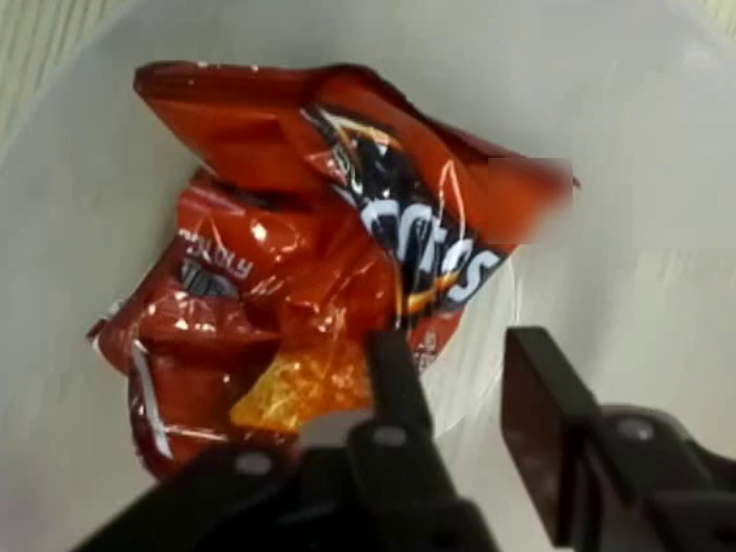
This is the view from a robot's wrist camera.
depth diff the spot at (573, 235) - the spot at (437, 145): 71 mm
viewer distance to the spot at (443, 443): 313 mm
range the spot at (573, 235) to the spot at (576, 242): 2 mm
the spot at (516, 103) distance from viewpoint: 296 mm
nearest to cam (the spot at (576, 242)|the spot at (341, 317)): The spot at (341, 317)
